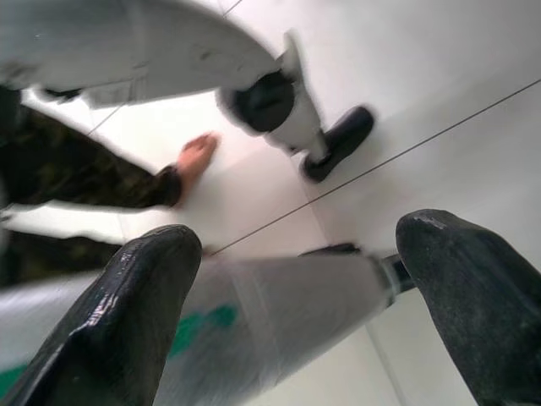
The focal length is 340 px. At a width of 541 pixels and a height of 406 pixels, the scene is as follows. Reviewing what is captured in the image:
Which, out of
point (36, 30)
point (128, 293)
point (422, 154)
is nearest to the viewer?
point (128, 293)

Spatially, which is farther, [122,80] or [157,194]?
[157,194]

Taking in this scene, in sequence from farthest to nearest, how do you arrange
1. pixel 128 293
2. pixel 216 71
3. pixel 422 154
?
pixel 422 154 > pixel 216 71 > pixel 128 293

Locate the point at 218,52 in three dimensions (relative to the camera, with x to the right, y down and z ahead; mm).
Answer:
(-45, -123, 289)

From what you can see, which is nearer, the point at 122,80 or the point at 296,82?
the point at 122,80

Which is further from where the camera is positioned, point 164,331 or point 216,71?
point 216,71

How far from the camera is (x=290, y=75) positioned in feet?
1.218

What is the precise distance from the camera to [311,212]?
715 millimetres

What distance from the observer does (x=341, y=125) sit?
0.650 metres

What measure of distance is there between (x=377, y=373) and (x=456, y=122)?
0.480m

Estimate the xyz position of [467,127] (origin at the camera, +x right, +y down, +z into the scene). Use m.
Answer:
(0.354, -0.128, 0.616)

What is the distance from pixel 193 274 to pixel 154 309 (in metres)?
0.032

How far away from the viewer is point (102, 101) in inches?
10.85

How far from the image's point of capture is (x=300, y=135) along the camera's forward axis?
499mm

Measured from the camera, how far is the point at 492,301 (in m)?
0.063

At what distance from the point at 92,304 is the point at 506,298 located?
2.95 inches

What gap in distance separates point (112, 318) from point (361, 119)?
644 mm

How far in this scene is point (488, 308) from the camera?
64 mm

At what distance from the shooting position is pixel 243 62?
31.6cm

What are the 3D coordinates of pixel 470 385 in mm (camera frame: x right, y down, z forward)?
(43, 40, 73)

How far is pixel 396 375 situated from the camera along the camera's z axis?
0.601 m

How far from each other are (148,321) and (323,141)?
0.575 m

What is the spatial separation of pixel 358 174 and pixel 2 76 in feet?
1.906
